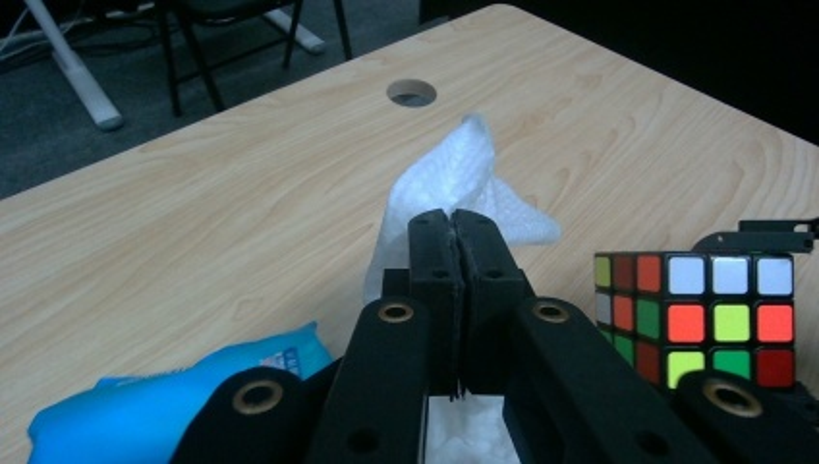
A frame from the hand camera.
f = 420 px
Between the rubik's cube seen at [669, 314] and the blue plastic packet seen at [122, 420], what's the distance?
About 21.4 centimeters.

